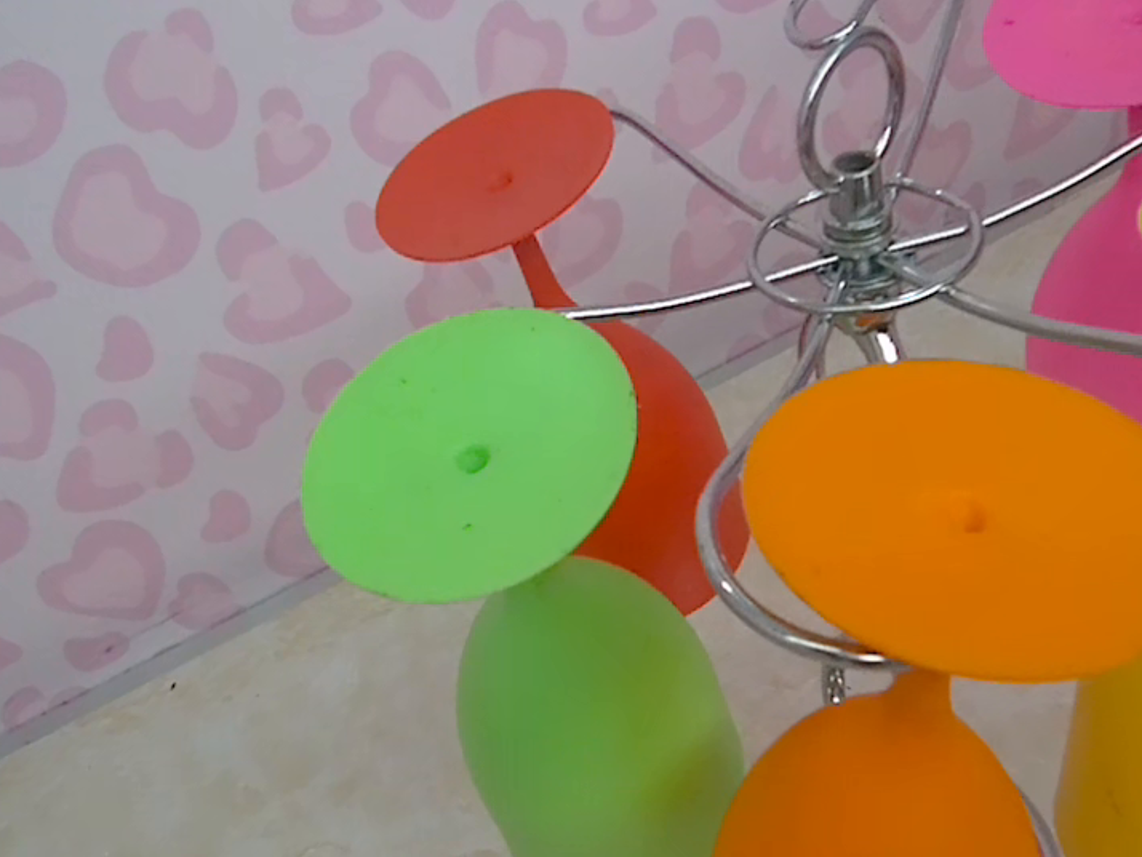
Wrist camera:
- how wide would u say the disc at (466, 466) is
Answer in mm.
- 75 millimetres or so.
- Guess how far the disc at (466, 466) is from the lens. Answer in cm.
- 23.9 centimetres, roughly.
